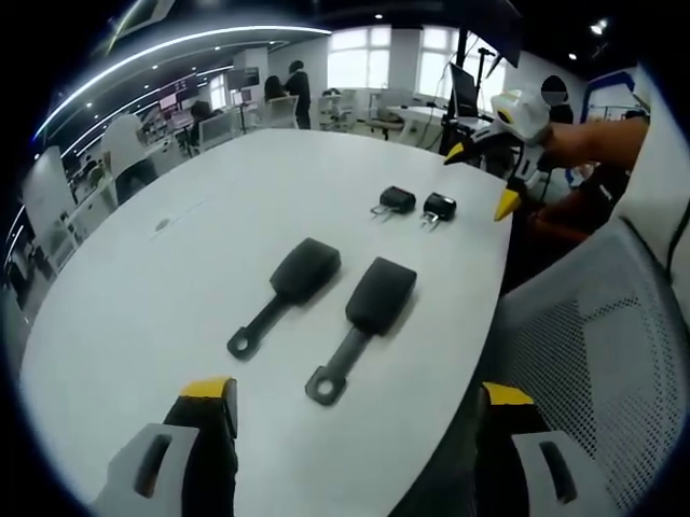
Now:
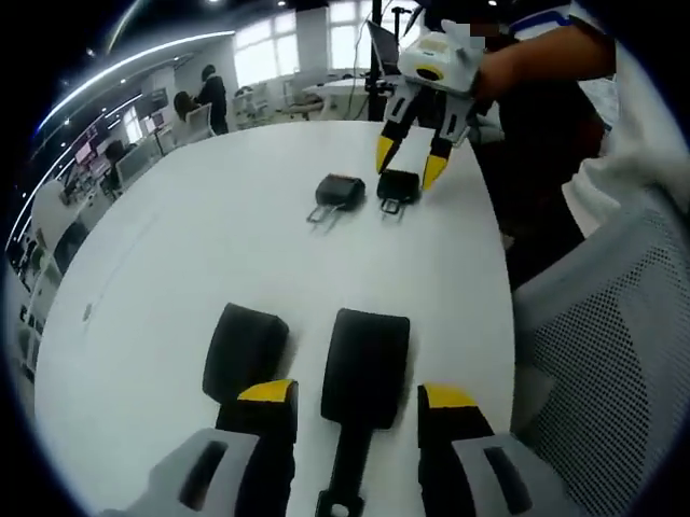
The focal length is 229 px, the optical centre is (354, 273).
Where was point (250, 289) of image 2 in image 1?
[320, 239]
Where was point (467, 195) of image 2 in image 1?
[491, 226]
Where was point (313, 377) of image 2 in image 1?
[346, 296]
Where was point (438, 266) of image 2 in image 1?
[449, 261]
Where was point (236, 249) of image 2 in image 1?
[315, 214]
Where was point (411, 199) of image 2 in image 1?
[446, 217]
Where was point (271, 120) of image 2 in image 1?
[352, 127]
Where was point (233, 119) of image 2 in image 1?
[317, 116]
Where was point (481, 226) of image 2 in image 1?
[492, 249]
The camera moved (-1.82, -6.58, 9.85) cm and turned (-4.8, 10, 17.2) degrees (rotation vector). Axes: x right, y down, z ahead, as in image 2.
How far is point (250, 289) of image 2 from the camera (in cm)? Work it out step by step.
In image 1: (320, 239)
Lens distortion: too large to triangulate
Estimated depth ≈ 20.7 cm
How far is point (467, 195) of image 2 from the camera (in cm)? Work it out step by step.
In image 1: (491, 226)
Lens distortion: too large to triangulate
Estimated depth ≈ 29.5 cm
